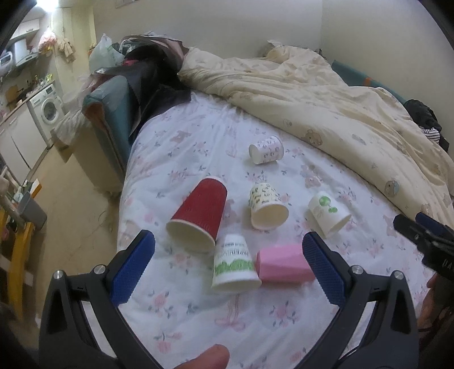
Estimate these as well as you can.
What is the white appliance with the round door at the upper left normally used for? Washing clothes
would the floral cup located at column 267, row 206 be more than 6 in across no
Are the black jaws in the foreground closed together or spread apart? Spread apart
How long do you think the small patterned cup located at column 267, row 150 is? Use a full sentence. End to end, the small patterned cup located at column 267, row 150 spans about 3.6 in.
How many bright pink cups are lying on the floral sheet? There is one bright pink cup on the sheet.
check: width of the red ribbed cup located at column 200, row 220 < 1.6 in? no
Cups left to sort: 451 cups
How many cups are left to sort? 451 cups
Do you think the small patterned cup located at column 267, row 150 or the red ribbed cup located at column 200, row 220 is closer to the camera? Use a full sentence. Between the small patterned cup located at column 267, row 150 and the red ribbed cup located at column 200, row 220, the lens is nearest to the red ribbed cup.
